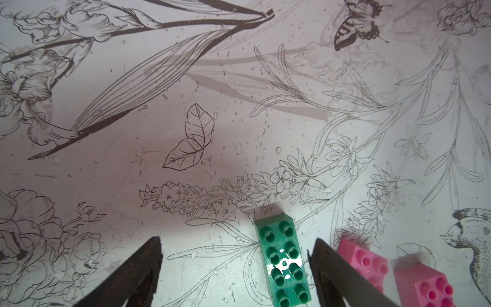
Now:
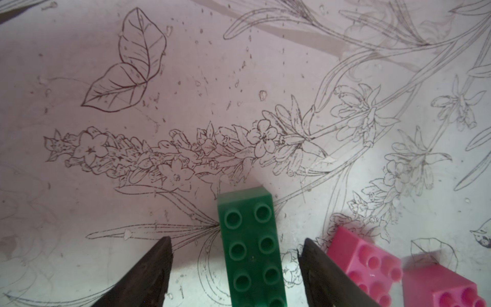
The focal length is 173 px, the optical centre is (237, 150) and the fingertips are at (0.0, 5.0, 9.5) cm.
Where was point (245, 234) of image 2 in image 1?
[278, 247]
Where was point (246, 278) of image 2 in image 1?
[282, 278]
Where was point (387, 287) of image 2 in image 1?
[380, 280]
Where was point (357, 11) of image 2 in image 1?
[334, 90]
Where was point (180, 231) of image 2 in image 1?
[230, 250]
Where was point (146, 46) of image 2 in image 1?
[202, 126]
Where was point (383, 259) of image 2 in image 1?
[373, 259]
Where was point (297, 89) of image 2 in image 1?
[301, 144]
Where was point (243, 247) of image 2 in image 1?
[278, 256]
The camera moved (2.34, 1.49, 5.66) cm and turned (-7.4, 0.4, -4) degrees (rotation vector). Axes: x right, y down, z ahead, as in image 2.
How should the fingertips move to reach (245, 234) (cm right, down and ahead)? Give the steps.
Same point in image 1: (278, 247)
Lens distortion: small
Without the rotation = (278, 247) rotated by (7.4, -0.4, 4) degrees = (269, 222)
Parallax in x = 269 - 245 = 24 px
Pixels from centre = 269 - 237 = 32 px
Depth = (focal length * move right - pixels from centre * move ahead) / parallax = (173 * 2.34 - 32 * 5.66) / 24 = (404.82 - 181.12) / 24 = 223.7 / 24 = 9.3 cm
Right of the camera: about 0.4 cm
Down from the camera: about 4.2 cm
From the fingertips = (right, down, depth) - fingertips = (0.4, 4.2, 9.3) - (0.0, 5.0, 9.5) = (0.4, -0.8, -0.2) cm
Between the fingers? yes
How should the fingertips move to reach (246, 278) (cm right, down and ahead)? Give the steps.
Same point in image 1: (282, 278)
Lens distortion: small, but non-square pixels can throw off triangulation
Depth by eye: about 9.6 cm
Right of the camera: about 0.5 cm
Down from the camera: about 6.6 cm
From the fingertips = (right, down, depth) - fingertips = (0.5, 6.6, 9.6) - (0.0, 5.0, 9.5) = (0.5, 1.6, 0.1) cm
Between the fingers? maybe
